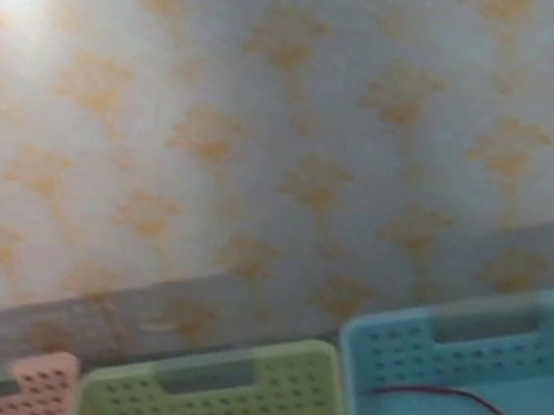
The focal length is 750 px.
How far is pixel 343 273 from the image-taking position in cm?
65.6

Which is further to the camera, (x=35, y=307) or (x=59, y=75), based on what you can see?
(x=35, y=307)

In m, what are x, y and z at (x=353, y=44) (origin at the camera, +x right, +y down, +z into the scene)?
(0.050, -0.110, 0.532)

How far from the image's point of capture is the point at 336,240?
0.634m

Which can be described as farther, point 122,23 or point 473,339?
point 473,339

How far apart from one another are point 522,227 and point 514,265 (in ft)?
0.131

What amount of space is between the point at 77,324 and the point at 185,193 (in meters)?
0.192

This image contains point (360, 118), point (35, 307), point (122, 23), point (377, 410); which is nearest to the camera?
point (122, 23)

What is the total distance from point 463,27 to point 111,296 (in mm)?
368

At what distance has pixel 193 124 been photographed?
1.858ft

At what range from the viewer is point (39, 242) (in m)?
0.633

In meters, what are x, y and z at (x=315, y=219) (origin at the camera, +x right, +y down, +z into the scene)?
(0.029, 0.011, 0.621)

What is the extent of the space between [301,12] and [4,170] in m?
0.266

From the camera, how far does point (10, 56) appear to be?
52.9 cm

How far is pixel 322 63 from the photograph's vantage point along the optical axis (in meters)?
0.539

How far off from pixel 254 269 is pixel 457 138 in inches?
7.82

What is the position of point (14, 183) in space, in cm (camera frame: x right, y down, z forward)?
(-21.7, -2.0, 59.6)

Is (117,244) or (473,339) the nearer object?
(473,339)

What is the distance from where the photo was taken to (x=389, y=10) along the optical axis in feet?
1.698

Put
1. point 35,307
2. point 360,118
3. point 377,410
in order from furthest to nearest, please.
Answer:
point 35,307
point 377,410
point 360,118

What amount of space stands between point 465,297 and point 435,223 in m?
0.088

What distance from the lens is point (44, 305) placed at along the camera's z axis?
67.7 centimetres

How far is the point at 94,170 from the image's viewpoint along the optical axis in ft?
1.935
